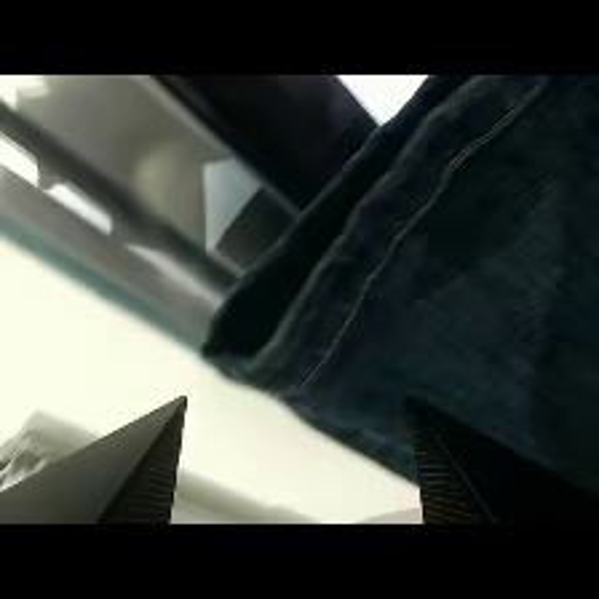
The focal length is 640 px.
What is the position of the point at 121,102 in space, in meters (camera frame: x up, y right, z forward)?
(0.049, -0.037, 0.151)

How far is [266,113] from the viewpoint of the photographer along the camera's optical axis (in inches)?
6.30

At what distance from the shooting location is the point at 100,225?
170 mm

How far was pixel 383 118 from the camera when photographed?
16.8cm

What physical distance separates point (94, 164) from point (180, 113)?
2.5 centimetres

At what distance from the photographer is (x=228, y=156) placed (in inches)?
6.49

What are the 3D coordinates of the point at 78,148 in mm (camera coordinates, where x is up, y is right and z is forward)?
(39, -49, 156)

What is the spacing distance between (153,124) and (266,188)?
0.034m

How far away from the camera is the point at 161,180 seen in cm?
16.5

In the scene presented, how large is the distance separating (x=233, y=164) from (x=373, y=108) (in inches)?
1.52

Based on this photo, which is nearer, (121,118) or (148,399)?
(121,118)

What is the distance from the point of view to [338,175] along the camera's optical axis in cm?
17.4

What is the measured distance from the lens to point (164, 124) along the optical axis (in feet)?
0.513

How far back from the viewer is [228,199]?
0.566 ft

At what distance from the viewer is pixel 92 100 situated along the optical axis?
0.149 metres

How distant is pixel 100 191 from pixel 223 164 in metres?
0.032

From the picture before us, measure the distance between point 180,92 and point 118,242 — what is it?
4.4 cm

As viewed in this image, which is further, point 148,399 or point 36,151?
point 148,399

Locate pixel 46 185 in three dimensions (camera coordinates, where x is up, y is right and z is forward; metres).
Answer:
(0.031, -0.058, 0.160)

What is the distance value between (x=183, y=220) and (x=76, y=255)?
0.100 ft
